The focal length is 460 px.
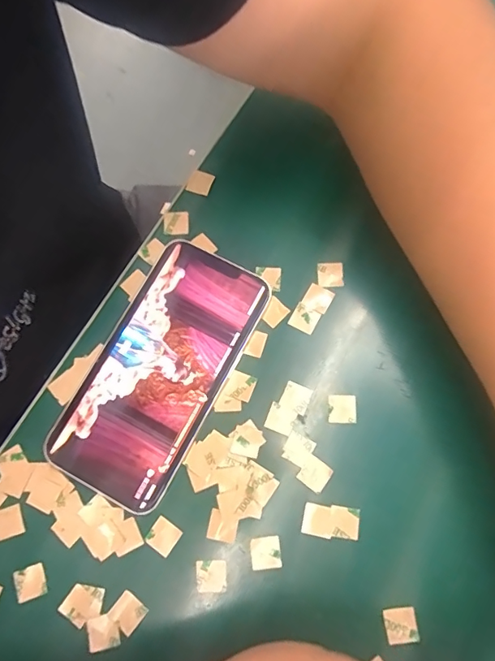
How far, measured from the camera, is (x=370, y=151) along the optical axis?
236 mm

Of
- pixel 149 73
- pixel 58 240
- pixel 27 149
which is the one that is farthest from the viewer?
pixel 149 73

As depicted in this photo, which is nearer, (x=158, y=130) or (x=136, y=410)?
(x=136, y=410)

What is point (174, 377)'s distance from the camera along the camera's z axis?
0.259 metres

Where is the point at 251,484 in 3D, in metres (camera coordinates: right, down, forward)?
(0.002, 0.082, 0.249)

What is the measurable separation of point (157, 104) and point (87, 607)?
44.0 centimetres

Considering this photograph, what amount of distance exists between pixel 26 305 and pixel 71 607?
0.168m

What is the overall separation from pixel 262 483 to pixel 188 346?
85 millimetres

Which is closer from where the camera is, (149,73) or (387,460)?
(387,460)

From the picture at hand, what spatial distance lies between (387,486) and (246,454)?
0.076 m

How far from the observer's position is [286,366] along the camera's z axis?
10.51 inches

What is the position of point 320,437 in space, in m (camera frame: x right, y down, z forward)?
(0.040, 0.059, 0.256)

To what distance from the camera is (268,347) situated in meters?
0.271

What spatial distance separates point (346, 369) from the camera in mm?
266

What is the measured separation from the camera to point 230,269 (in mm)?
273

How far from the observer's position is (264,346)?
0.271 meters

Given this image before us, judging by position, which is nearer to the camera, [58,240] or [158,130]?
[58,240]

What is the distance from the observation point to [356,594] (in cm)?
23.5

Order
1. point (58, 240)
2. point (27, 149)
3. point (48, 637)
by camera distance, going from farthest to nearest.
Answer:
1. point (58, 240)
2. point (48, 637)
3. point (27, 149)

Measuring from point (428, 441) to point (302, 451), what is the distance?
66 mm

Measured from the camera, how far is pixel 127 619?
0.771 ft

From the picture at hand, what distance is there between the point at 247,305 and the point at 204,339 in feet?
0.103

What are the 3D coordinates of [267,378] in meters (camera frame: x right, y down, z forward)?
(0.011, 0.027, 0.266)
